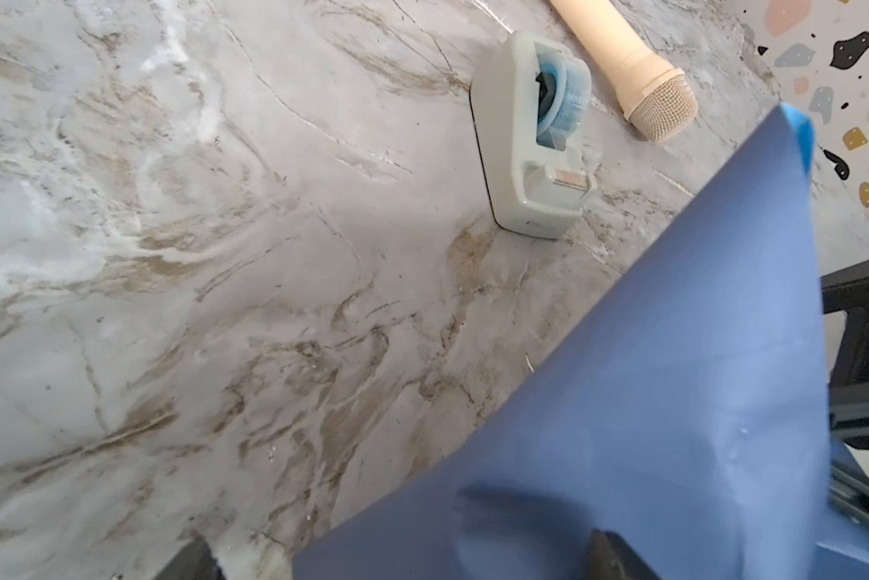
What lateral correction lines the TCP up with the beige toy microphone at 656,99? Probably 7.7 in to the right.
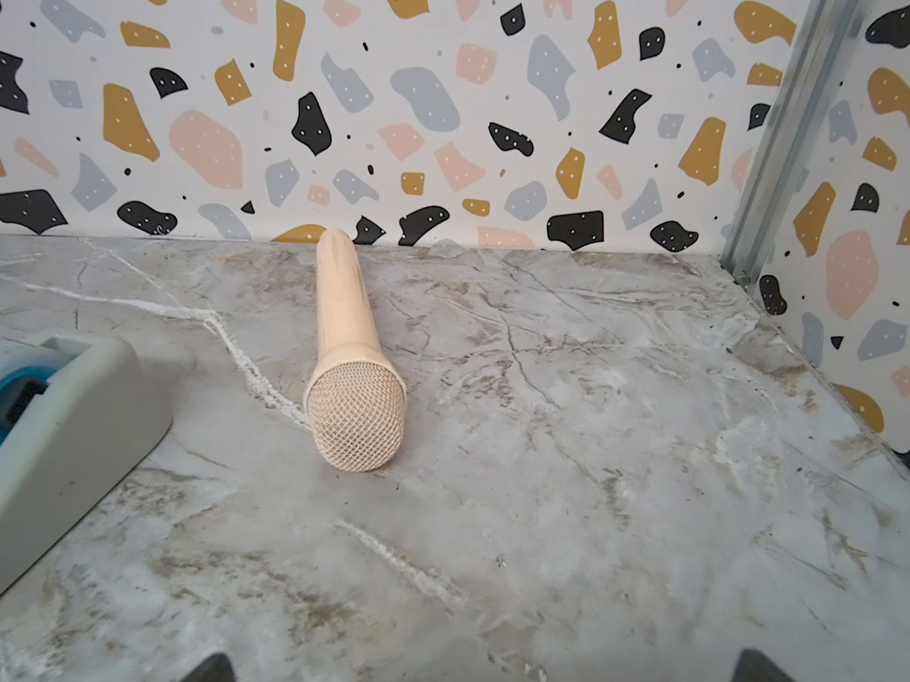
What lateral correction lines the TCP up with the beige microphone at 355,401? Probably 2.2 in to the left.
